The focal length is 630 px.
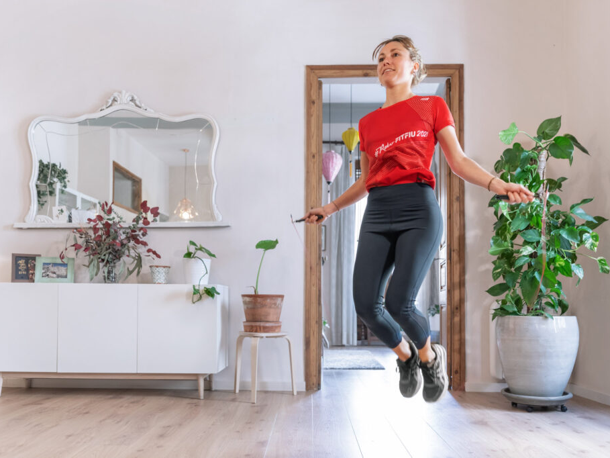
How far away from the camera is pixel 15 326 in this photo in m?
3.68

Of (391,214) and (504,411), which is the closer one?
(391,214)

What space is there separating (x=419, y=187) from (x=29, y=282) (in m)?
2.82

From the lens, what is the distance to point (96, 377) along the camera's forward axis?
365 centimetres

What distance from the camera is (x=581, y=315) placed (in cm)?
386

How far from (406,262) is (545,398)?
1713 mm

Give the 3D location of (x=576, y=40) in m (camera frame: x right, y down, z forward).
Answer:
(1.71, -1.19, 3.93)

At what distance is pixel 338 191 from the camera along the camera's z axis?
8.10 meters

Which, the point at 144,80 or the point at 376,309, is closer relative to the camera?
the point at 376,309

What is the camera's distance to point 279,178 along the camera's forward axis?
162 inches

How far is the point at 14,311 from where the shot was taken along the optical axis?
12.1ft

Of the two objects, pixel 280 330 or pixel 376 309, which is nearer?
pixel 376 309

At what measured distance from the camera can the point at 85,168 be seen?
4.20 meters

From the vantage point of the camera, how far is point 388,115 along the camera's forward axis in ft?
7.19

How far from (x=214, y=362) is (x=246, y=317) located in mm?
315

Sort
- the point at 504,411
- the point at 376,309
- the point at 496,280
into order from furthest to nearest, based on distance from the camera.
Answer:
the point at 496,280
the point at 504,411
the point at 376,309

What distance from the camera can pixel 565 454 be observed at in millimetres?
2326

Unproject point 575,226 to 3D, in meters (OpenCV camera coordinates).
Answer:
(1.48, -0.01, 3.42)

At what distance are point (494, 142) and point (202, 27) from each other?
208 cm

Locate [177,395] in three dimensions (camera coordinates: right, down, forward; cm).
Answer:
(-76, 99, 373)

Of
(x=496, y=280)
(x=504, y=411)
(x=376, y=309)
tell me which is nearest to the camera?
(x=376, y=309)

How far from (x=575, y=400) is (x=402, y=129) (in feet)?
7.80

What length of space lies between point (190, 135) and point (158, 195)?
45cm
